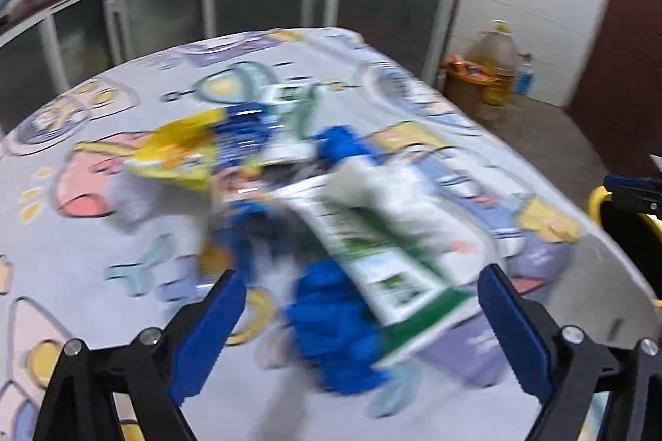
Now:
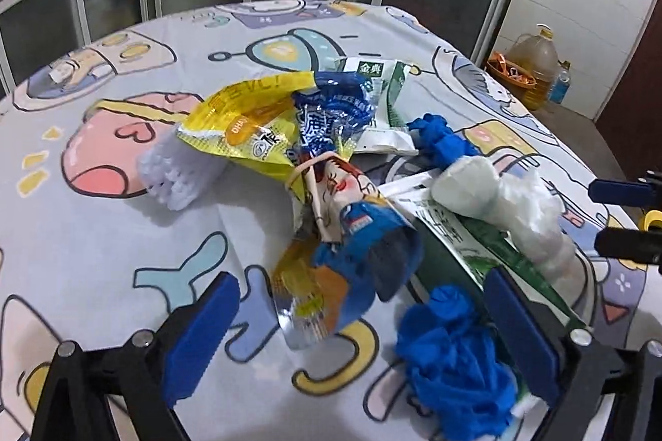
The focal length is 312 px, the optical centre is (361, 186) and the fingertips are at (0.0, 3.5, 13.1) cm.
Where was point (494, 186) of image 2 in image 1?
[362, 179]
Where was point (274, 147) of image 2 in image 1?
[198, 167]
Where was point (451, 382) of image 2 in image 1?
[320, 335]
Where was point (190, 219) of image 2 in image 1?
[147, 227]
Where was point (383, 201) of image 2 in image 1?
[271, 200]
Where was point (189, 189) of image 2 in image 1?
[143, 204]
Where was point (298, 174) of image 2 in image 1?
[211, 186]
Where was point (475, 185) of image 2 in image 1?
[348, 179]
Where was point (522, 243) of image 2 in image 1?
[395, 224]
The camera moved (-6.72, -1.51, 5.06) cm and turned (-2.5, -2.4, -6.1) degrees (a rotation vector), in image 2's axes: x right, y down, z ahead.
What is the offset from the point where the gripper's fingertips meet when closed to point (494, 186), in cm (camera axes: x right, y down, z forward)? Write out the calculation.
Same point in image 1: (362, 179)
Lens distortion: too large to triangulate
Estimated depth ≈ 17.6 cm
Right of the camera ≈ 8.1 cm
Down from the camera ≈ 0.0 cm
From the fingertips = (right, down, depth) - fingertips = (8.1, 0.0, 17.6) - (0.0, 3.5, 13.1) = (8.1, -3.5, 4.5) cm
Between the fingers? no
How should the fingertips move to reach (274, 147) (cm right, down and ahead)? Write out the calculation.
Same point in image 1: (198, 167)
Lens distortion: too large to triangulate
Estimated depth ≈ 17.8 cm
Right of the camera ≈ -5.1 cm
Down from the camera ≈ -2.3 cm
From the fingertips = (right, down, depth) - fingertips = (-5.1, -2.3, 17.8) - (0.0, 3.5, 13.1) = (-5.1, -5.8, 4.7) cm
Between the fingers? no
